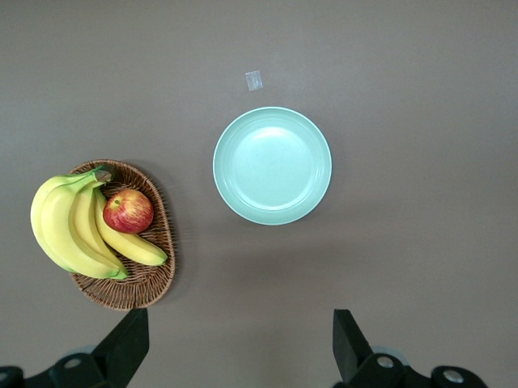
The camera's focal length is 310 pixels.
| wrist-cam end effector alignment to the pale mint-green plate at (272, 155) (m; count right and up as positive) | (+0.028, +0.101) |
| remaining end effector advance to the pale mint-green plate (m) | 0.385 |
